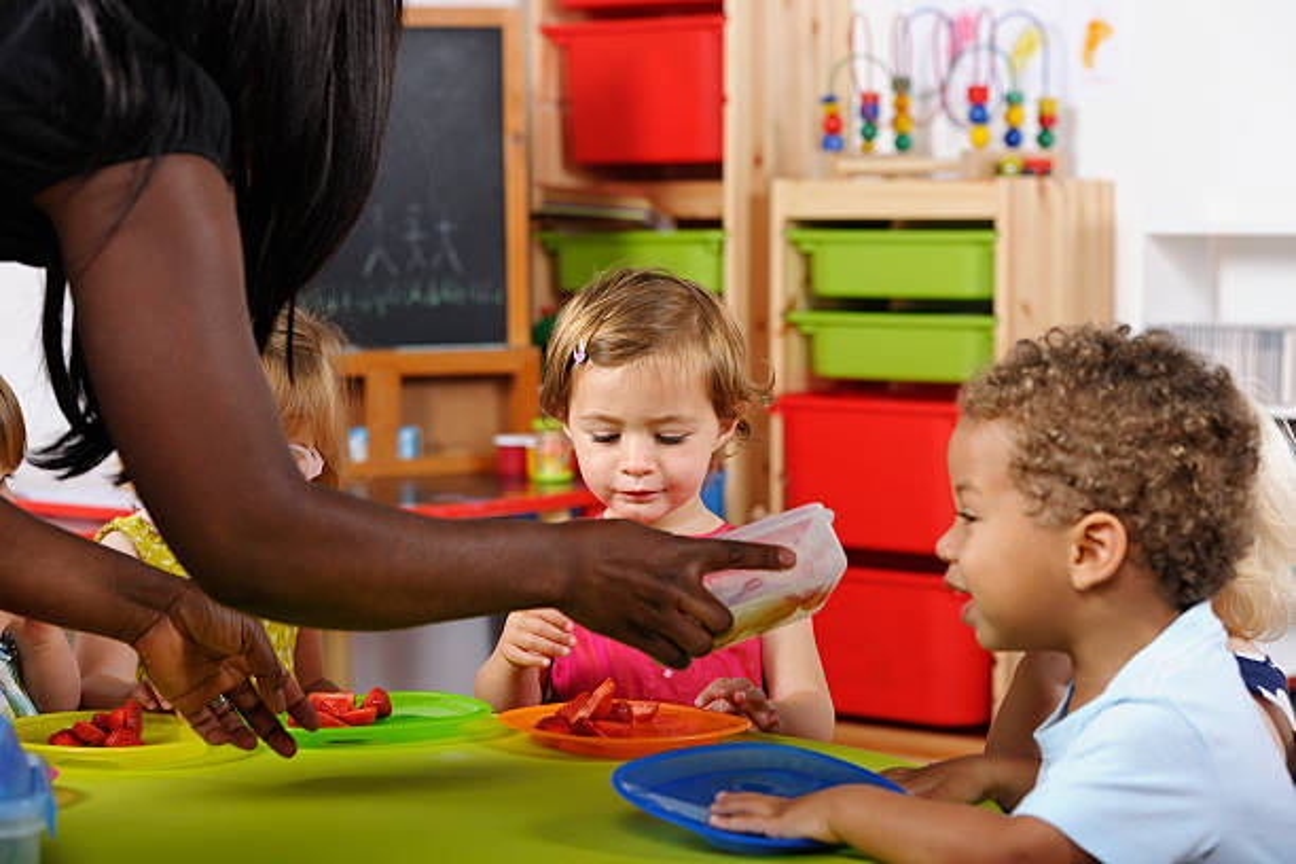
Query: Ranking the surface at column 369, row 447 and the orange plastic plate @ column 646, row 735 by distance from the camera, which comes out farther? Tell me briefly.
Result: The surface at column 369, row 447, I'd say.
Query: How far does the red storage bin @ column 644, row 90 sit from the green plastic plate @ column 405, row 721? Tell me briefly.
Result: Looks like 8.1 ft.
Query: Work out whether the red storage bin @ column 644, row 90 or the surface at column 28, row 589 is the more distant one. Tell me briefly.
Result: The more distant is the red storage bin @ column 644, row 90.
Query: The orange plastic plate @ column 646, row 735 and the blue plastic plate @ column 733, row 774: distance? Tell me briefly.
Result: roughly 0.6 ft
